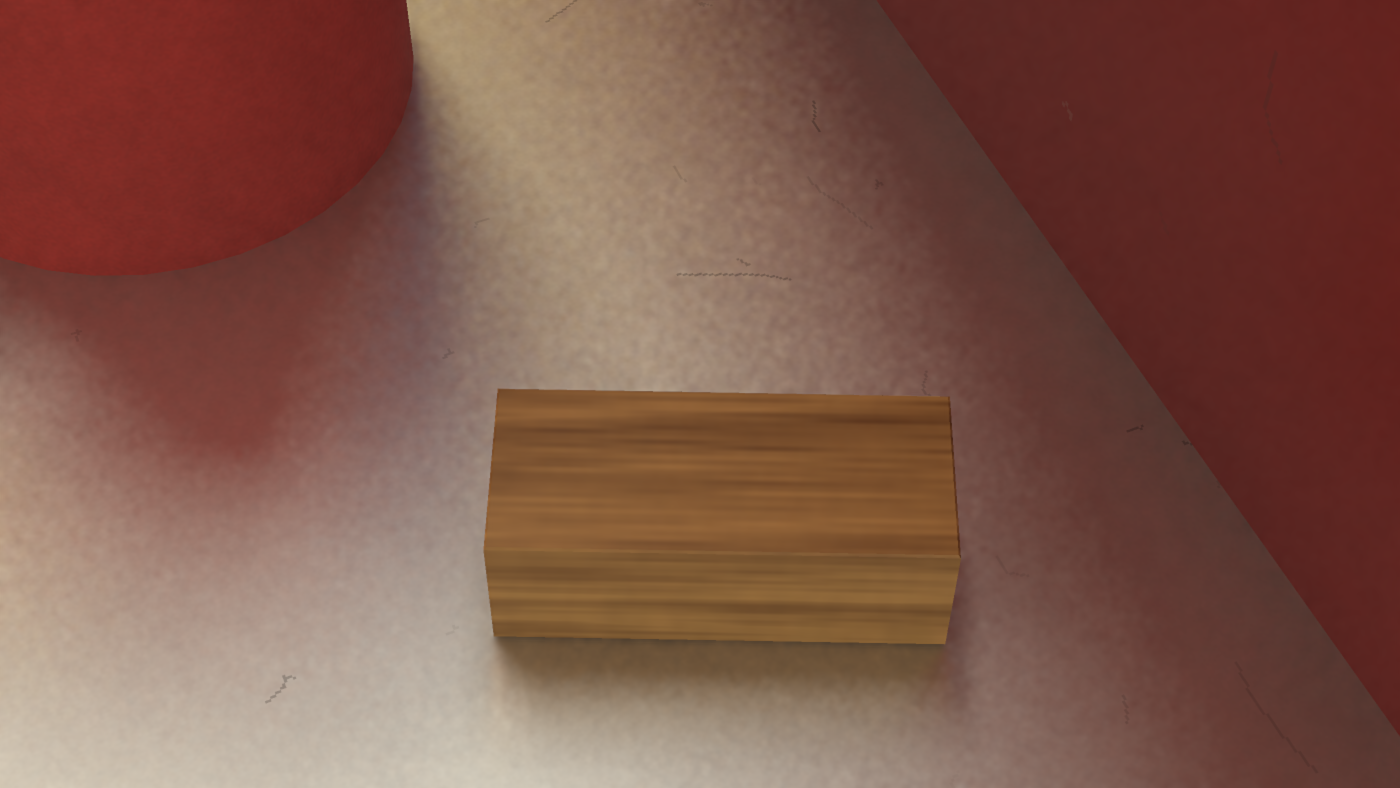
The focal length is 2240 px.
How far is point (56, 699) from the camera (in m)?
0.295
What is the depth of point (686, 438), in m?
0.295
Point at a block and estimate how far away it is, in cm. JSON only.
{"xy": [722, 516], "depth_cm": 28.7}
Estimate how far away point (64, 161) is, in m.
0.320
